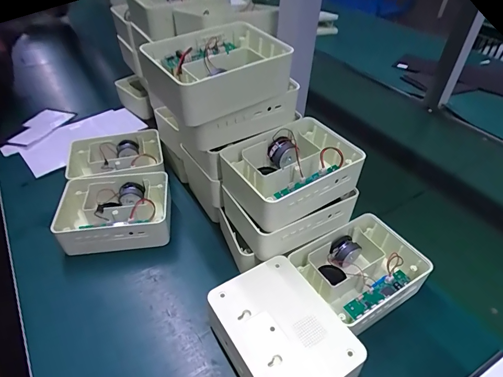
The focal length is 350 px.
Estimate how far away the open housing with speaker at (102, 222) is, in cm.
49.5
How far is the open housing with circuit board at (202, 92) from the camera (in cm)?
40.1
